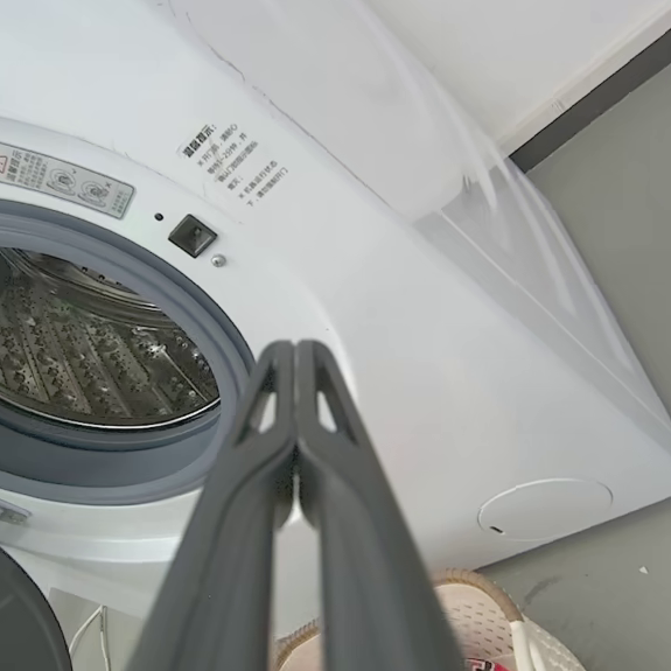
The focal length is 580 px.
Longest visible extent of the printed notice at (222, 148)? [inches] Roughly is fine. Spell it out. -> Two inches.
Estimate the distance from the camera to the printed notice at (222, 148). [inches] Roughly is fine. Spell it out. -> Eleven inches.
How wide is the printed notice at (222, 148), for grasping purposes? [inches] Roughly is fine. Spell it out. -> One inch.
